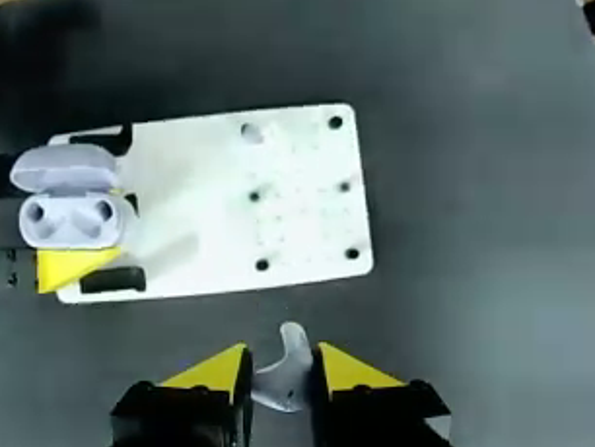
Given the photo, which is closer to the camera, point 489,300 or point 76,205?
point 76,205

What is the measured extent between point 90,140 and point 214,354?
0.224m

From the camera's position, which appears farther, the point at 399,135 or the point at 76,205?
the point at 399,135

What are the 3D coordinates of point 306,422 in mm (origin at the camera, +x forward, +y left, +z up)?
(368, -9, -194)

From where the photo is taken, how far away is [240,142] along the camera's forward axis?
14.35 inches

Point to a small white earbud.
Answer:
(282, 368)

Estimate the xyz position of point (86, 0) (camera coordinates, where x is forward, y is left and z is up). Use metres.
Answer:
(0.359, 0.232, 0.241)

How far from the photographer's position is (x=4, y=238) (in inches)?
13.54

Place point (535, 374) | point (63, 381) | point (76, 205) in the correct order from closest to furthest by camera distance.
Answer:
1. point (76, 205)
2. point (63, 381)
3. point (535, 374)

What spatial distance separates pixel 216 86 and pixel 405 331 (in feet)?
0.972

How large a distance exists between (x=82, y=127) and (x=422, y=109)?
339 millimetres

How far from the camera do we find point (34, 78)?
0.352m

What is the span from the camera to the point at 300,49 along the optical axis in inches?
14.98

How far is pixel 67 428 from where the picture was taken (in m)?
0.341

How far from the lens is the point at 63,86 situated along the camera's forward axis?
1.166ft

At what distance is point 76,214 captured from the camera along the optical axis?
15.3cm

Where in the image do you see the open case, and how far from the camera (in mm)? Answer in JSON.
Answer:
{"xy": [70, 210], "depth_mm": 153}

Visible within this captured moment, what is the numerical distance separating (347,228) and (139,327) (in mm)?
213

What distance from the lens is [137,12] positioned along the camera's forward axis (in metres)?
0.365
